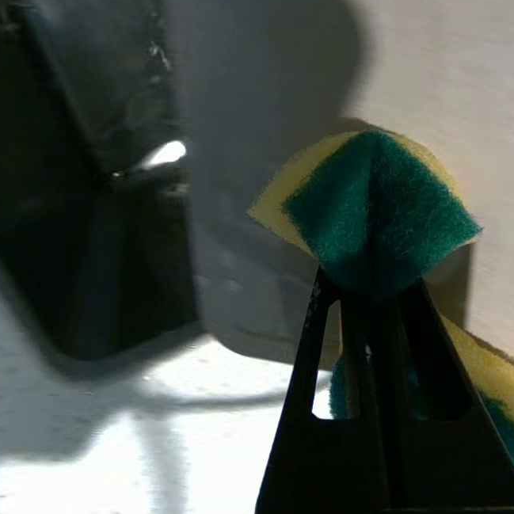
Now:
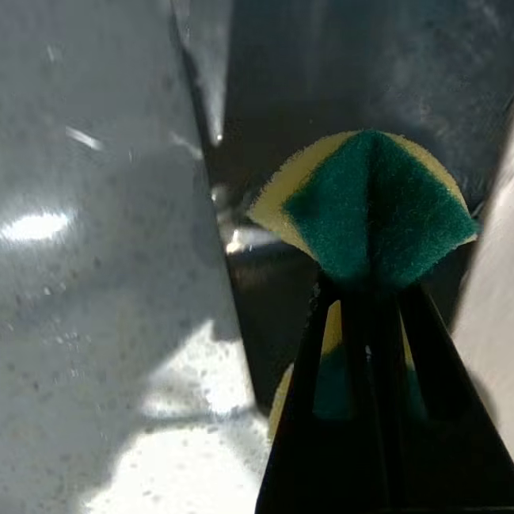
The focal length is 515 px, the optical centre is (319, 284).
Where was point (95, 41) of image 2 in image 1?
out of view
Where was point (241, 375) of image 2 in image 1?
[10, 332]
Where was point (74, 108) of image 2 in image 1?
out of view
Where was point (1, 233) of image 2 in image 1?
out of view
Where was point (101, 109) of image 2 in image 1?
out of view
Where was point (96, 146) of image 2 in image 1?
out of view
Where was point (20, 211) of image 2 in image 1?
out of view
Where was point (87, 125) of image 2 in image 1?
out of view
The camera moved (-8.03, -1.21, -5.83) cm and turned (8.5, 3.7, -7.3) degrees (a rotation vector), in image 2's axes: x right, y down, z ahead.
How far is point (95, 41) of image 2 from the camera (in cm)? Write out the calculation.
Match in image 1: out of view, so can't triangulate
Depth by eye ≈ 16.7 cm
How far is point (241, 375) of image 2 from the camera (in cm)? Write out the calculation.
Match in image 1: (10, 332)
Lens distortion: small
Corrected for the turn = (10, 332) rotated by (-8.5, -3.7, 7.3) degrees = (-53, 369)
Parallax in x = -53 − 241 = -294 px
Pixels from centre = -53 − 319 = -372 px
Depth = (focal length × move right − pixels from centre × move ahead) ÷ parallax = (515 × (-8.03) − (-372) × (-5.83)) ÷ (-294) = (-4135.45 − 2168.76) ÷ (-294) = -6304.21 ÷ (-294) = 21.4 cm
